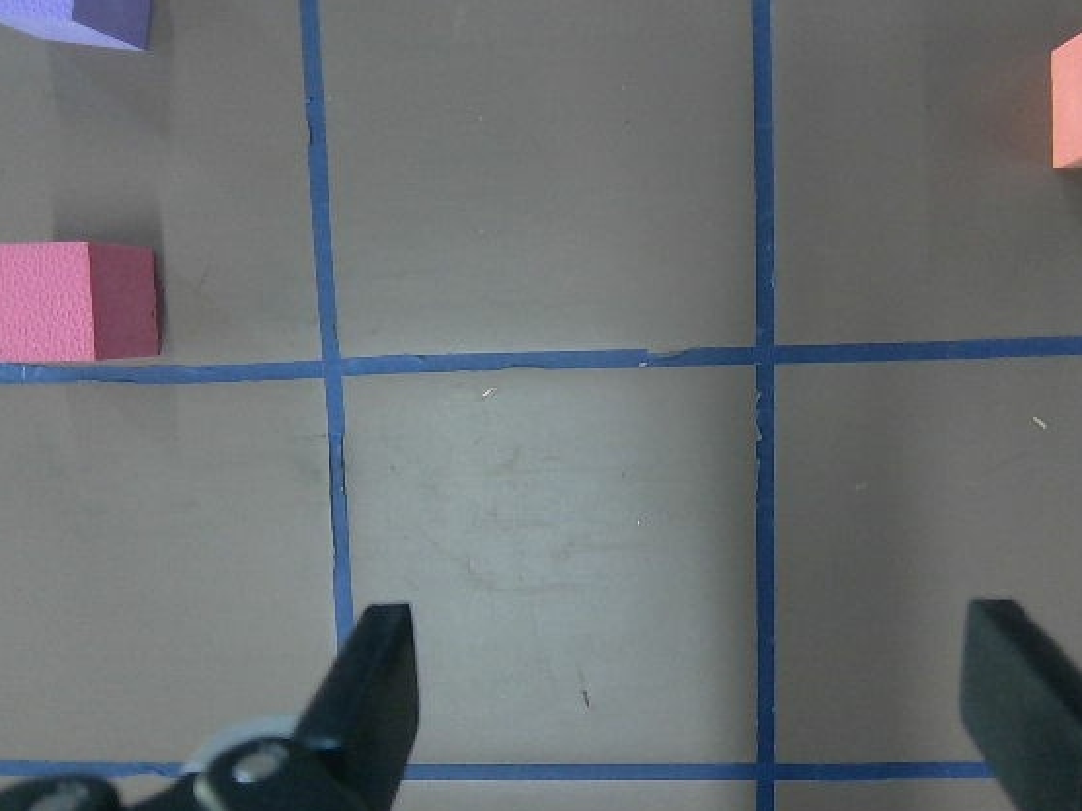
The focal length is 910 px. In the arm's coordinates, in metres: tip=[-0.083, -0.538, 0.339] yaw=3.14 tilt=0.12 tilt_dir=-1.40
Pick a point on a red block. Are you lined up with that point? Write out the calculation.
Red block: at (63, 303)
Spot straight below the gripper: (670, 411)
Offset right in the picture ≈ -0.300 m
Offset up in the picture ≈ 0.063 m
Picture right, in the arm's axes = (cos(yaw), sin(yaw)) = (cos(3.14), sin(3.14)) = (-1.000, 0.002)
Picture up, in the arm's axes = (-sin(yaw), cos(yaw)) = (-0.002, -1.000)
Move = offset right × picture right + offset up × picture up = -0.300 × (-1.000, 0.002) + 0.063 × (-0.002, -1.000) = (0.300, -0.064) m
Target = tip + move = (-0.083, -0.538) + (0.300, -0.064) = (0.217, -0.602) m
Distance to move = √(0.300² + (-0.064)²) = 0.307 m
Lined up (within 0.02 m)? 0.307 ≥ 0.02, so no
